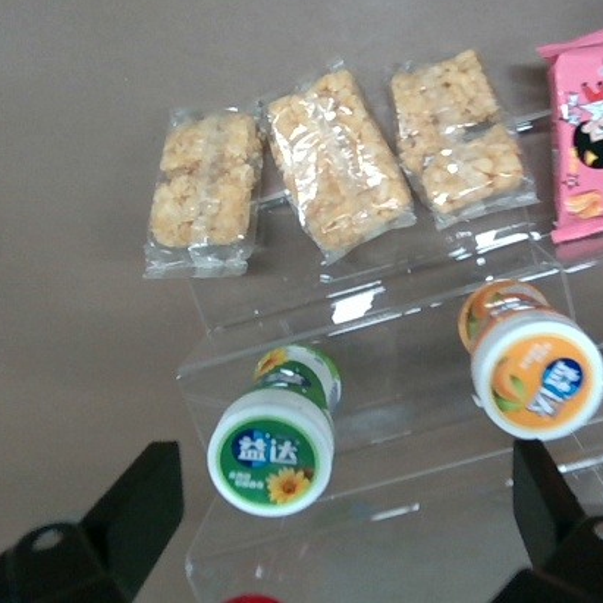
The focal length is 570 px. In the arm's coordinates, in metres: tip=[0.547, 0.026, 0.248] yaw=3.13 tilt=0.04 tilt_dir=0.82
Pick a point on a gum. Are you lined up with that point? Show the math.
Gum: at (272, 449)
Spot straight below the gripper: (385, 270)
Error right in the image: about -0.044 m
Error up in the image: about -0.047 m
Image right, in the arm's axes = (cos(yaw), sin(yaw)) = (cos(3.13), sin(3.13)) = (-1.000, 0.012)
Image up, in the arm's axes = (-sin(yaw), cos(yaw)) = (-0.012, -1.000)
Move = error right * image right + error up * image up = -0.044 * (-1.000, 0.012) + (-0.047) * (-0.012, -1.000) = (0.045, 0.046) m
Goal = tip + move = (0.547, 0.026) + (0.045, 0.046) = (0.592, 0.072) m
Length of the move = sqrt(0.045^2 + 0.046^2) = 0.064 m
Lined up (within 0.02 m)? 0.064 >= 0.02, so no
